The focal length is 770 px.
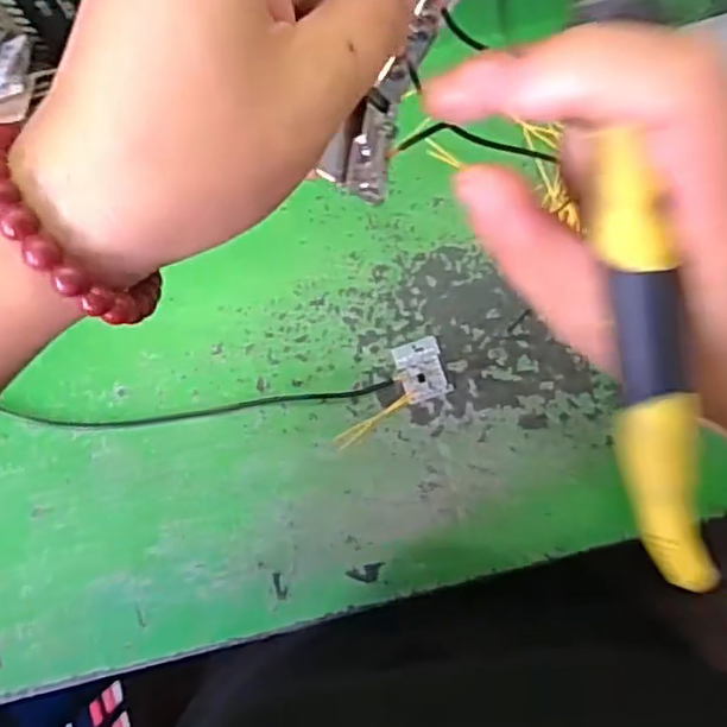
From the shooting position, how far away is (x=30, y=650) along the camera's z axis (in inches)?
15.93

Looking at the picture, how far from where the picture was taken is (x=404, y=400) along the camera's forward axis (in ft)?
1.384

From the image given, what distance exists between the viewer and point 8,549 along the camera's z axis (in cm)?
41.1

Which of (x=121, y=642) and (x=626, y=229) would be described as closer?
(x=626, y=229)

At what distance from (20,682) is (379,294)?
0.280 metres

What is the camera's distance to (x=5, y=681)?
40.3 centimetres

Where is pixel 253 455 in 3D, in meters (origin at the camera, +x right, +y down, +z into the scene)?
(-0.059, 0.050, 0.415)

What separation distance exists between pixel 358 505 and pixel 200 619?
102 millimetres

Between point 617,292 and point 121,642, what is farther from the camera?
point 121,642

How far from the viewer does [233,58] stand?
0.526 ft

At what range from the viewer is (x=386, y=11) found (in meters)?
0.185

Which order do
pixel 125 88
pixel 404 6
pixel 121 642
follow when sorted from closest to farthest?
pixel 125 88 < pixel 404 6 < pixel 121 642

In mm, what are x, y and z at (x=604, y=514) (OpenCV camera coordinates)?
(129, 81, 412)

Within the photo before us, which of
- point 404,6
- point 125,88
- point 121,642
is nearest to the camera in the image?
point 125,88

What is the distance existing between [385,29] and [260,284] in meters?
0.257

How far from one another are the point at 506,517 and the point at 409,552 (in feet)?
0.181

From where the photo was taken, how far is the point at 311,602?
0.406 meters

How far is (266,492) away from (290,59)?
0.919 feet

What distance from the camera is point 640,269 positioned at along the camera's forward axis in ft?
0.573

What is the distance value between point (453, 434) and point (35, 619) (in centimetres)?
24.3

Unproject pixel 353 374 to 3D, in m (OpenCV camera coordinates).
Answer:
(-0.006, 0.006, 0.423)

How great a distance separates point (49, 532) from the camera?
414 mm

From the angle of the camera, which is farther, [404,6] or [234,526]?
[234,526]
